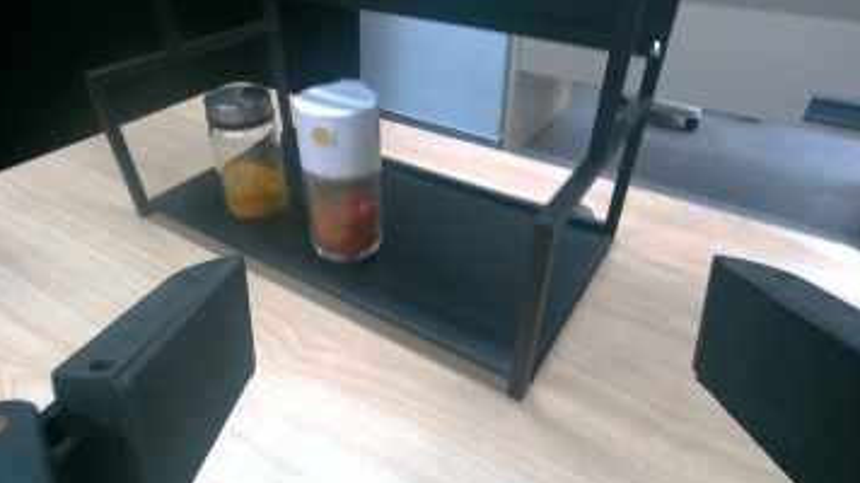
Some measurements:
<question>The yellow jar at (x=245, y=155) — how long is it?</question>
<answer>4.5 inches</answer>
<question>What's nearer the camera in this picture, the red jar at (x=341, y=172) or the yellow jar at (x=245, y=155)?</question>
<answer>The red jar</answer>
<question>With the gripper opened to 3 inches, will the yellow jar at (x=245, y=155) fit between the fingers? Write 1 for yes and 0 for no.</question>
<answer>1</answer>
